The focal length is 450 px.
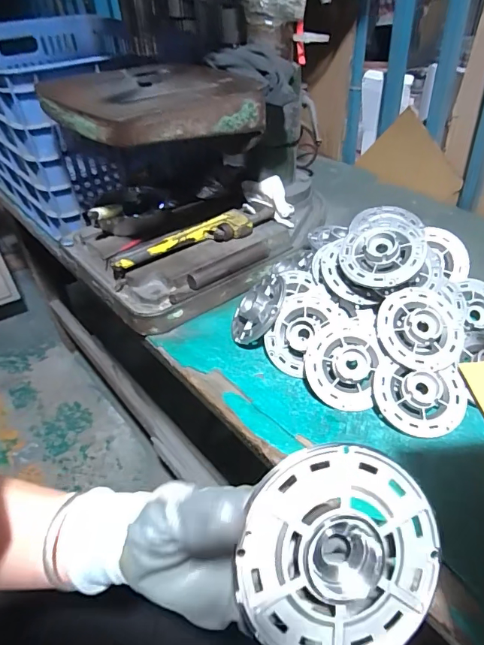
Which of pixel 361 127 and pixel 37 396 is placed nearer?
pixel 361 127

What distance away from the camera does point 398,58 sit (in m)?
0.971

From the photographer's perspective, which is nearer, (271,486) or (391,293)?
(271,486)

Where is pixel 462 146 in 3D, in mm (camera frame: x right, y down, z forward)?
(482, -383, 931)

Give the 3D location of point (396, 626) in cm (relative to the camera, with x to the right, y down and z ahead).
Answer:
(8.2, 16.0, 22.8)

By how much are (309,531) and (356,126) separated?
3.650 feet

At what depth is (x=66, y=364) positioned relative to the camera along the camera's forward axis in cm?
170.1

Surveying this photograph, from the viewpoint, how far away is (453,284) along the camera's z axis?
61.1 cm

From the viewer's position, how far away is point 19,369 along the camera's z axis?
170.4cm

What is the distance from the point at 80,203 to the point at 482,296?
2.414ft

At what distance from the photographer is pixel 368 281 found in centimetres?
56.3

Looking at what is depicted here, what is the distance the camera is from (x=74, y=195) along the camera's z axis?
873 mm

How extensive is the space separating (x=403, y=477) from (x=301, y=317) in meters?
0.355

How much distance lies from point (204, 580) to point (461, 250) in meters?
0.570

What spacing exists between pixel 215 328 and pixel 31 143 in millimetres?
468

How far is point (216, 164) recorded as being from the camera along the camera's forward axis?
2.983 feet

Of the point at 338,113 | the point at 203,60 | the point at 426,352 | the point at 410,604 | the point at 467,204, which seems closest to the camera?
the point at 410,604

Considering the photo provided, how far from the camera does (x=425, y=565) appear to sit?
234 mm

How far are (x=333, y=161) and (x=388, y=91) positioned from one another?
0.697ft

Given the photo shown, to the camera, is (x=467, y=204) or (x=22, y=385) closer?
(x=467, y=204)

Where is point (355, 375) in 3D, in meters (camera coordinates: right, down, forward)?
(0.140, 0.065, 0.533)

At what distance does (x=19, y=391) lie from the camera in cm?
161.2

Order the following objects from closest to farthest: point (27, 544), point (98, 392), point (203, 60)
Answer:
point (27, 544), point (203, 60), point (98, 392)
